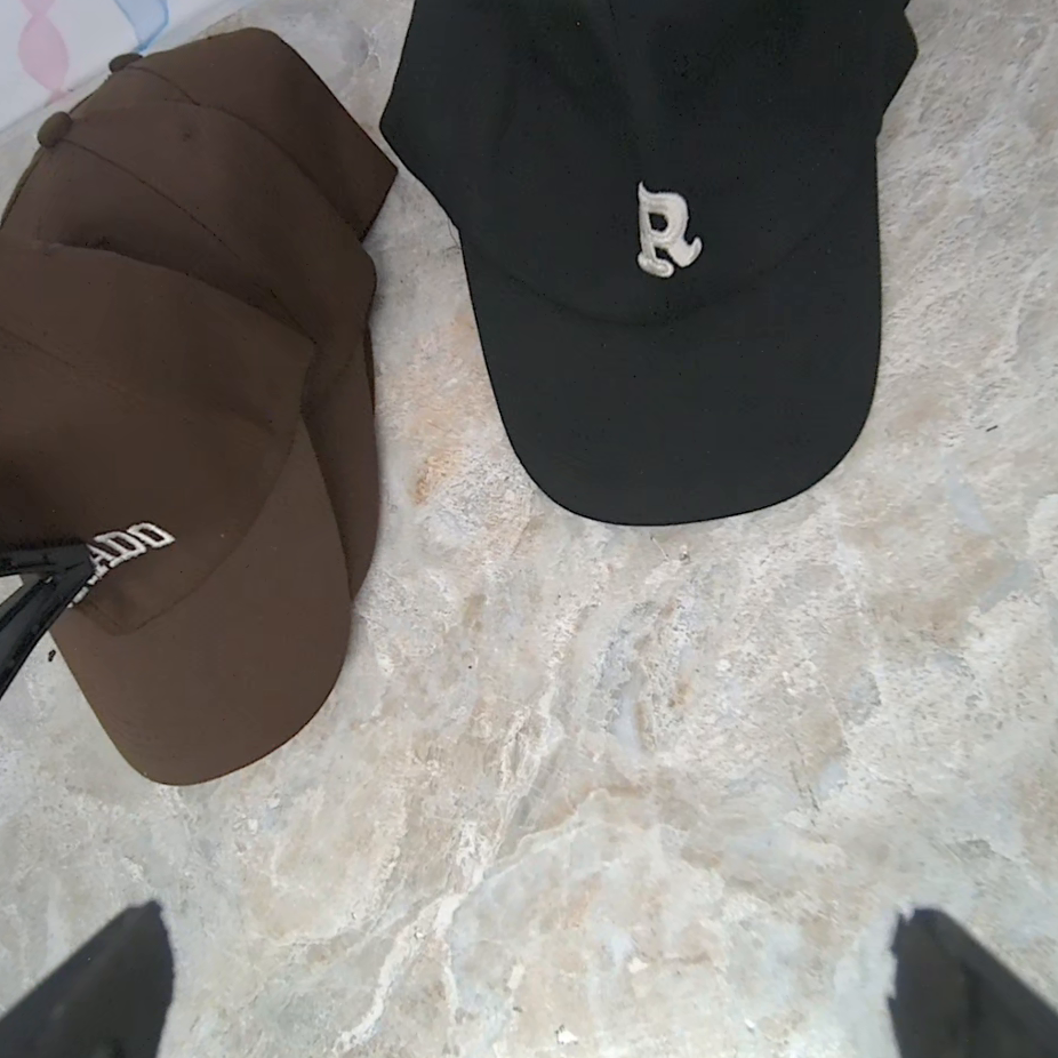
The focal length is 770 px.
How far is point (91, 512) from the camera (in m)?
0.304
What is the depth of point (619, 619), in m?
0.343
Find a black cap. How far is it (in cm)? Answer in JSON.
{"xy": [656, 50], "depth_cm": 24.3}
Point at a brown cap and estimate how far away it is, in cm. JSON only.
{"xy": [101, 389], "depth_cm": 28.7}
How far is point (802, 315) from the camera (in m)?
0.314
